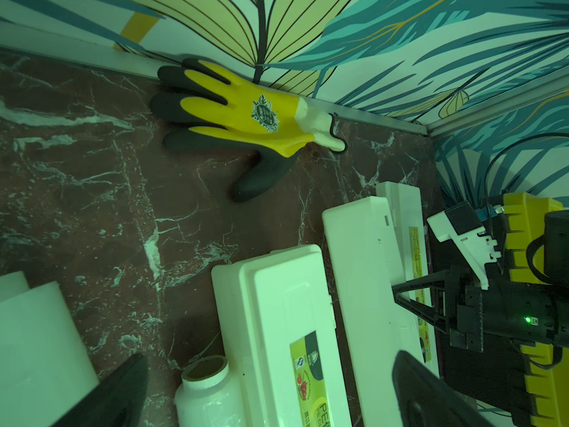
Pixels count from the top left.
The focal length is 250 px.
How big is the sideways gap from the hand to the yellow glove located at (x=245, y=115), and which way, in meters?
The left/right gap between the gripper fingers and the yellow glove located at (x=245, y=115) measures 0.027 meters to the left.
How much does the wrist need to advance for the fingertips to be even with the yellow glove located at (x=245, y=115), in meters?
The along-axis distance from the fingertips to the yellow glove located at (x=245, y=115) works out to 0.238 meters.
